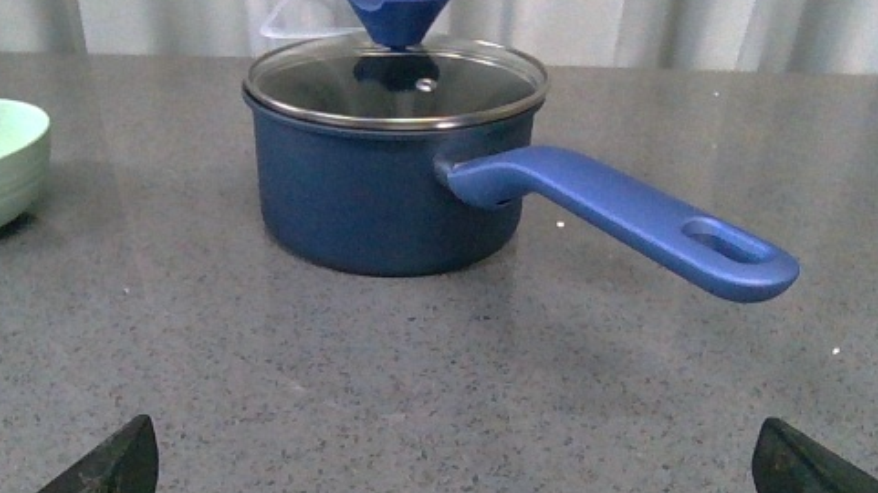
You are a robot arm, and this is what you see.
- Tell me if the long blue handle located at column 723, row 260 is further right than the fingers.
(A) Yes (B) No
- A
- How far ahead of the fingertips is the long blue handle located at column 723, row 260, measured along the gripper's pointing direction?
(A) 79 millimetres (B) 120 millimetres
- B
- What forward advance puts the fingertips level with the pot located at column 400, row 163?
(A) 128 millimetres (B) 1047 millimetres (C) 520 millimetres (D) 258 millimetres
- D
